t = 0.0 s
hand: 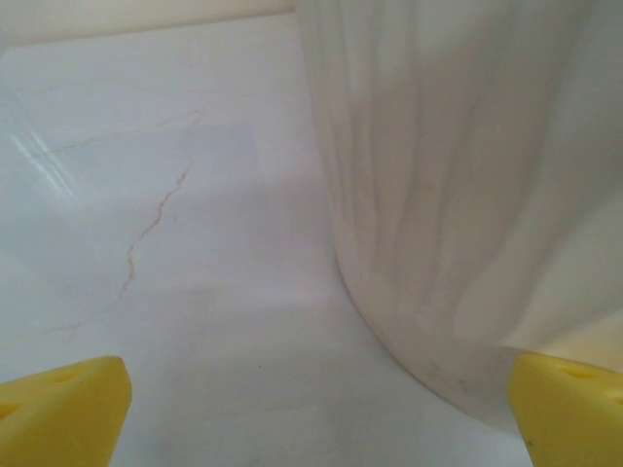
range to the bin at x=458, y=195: 0.09 meters
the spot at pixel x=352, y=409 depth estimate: 0.16 meters
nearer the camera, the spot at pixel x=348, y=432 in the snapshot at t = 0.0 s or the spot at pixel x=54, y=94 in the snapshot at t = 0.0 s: the spot at pixel x=348, y=432 in the snapshot at t = 0.0 s
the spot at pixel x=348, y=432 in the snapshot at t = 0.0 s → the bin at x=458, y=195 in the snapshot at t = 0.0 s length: 0.11 meters
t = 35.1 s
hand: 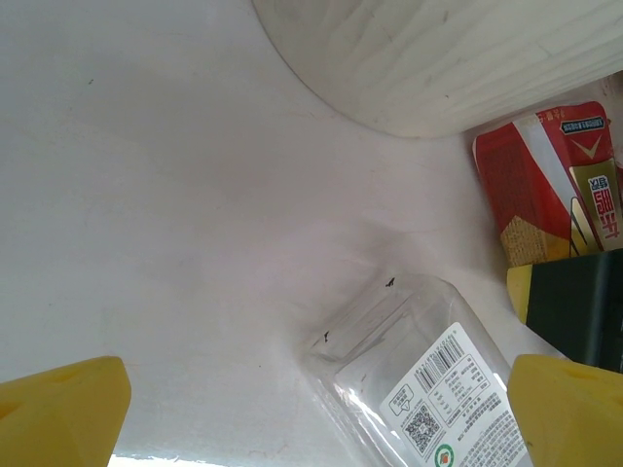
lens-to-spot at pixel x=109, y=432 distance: 0.09 meters
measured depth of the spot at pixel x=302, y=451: 0.21 meters
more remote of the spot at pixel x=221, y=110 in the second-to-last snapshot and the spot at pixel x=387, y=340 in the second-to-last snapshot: the spot at pixel x=221, y=110 in the second-to-last snapshot
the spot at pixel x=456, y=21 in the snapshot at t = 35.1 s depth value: 0.14 meters
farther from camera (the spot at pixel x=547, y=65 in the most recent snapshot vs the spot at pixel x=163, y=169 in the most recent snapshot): the spot at pixel x=163, y=169 in the most recent snapshot
